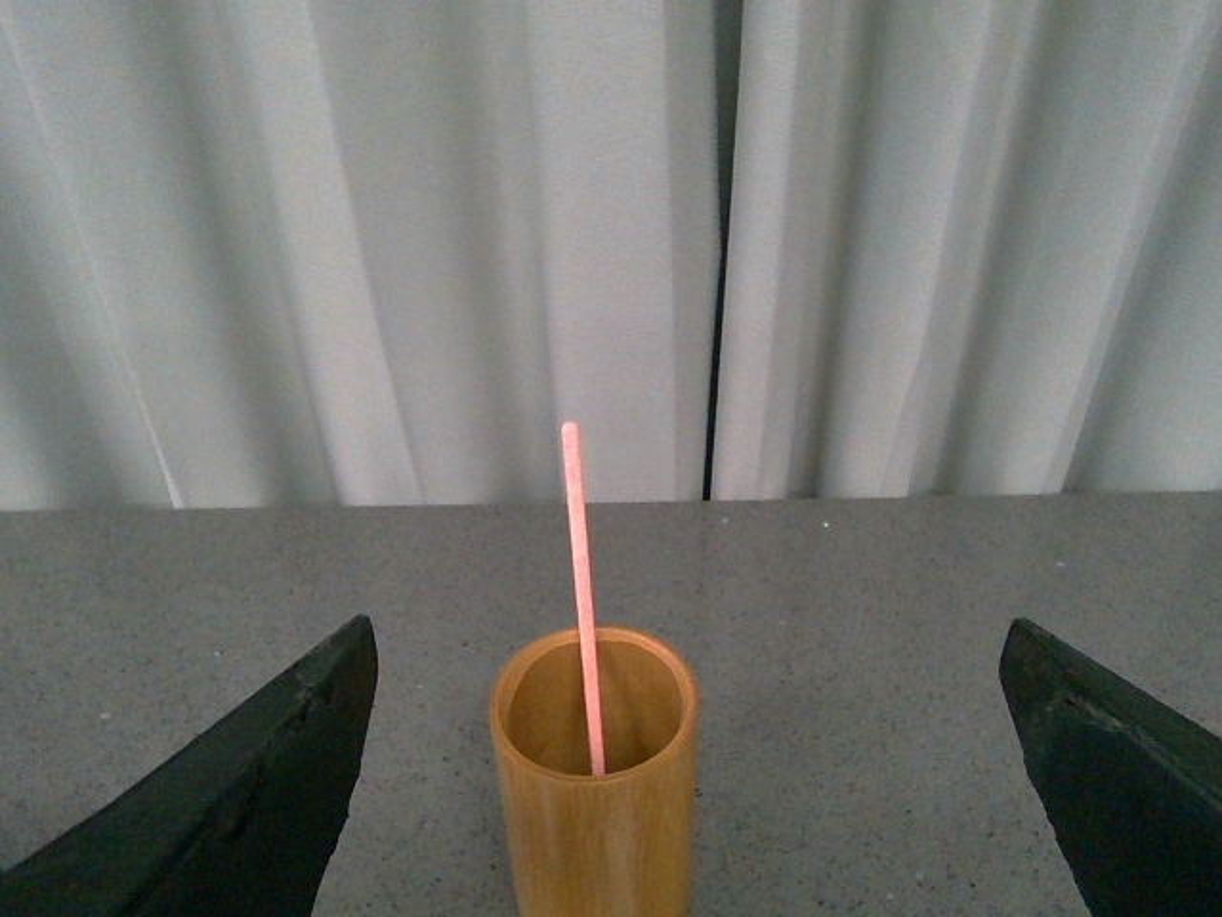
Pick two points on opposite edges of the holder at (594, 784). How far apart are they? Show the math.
Physical size ~ 7.1 cm
Opposite edges: (499, 771), (694, 771)
Size in pixels = 694 - 499 = 195 px
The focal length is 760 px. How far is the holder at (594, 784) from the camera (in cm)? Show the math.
Distance from the camera = focal length * physical size / size in pixels = 760 * 7.1 / 195 = 27.7 cm
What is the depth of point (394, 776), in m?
0.41
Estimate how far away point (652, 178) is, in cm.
51.7
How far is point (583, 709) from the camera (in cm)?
33.3
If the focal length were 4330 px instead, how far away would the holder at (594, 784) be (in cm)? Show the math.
Distance from the camera = focal length * physical size / size in pixels = 4330 * 7.1 / 195 = 157.7 cm
